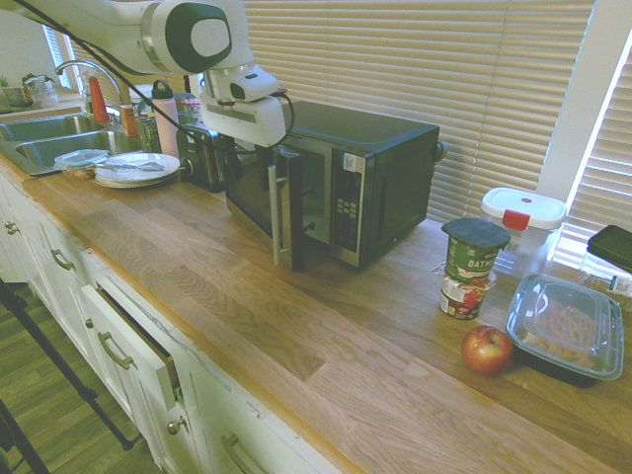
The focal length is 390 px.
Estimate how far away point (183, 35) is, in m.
0.500
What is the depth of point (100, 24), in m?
0.526
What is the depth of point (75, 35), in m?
0.508
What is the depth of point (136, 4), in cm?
53.1
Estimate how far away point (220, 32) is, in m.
0.539
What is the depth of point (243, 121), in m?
0.656
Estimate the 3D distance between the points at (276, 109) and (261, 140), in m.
0.057
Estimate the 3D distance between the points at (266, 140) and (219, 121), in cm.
12.7
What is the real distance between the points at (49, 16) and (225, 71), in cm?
22.4
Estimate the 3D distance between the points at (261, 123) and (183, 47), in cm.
15.4
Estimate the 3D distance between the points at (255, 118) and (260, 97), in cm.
4.0
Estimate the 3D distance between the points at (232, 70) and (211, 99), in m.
0.101
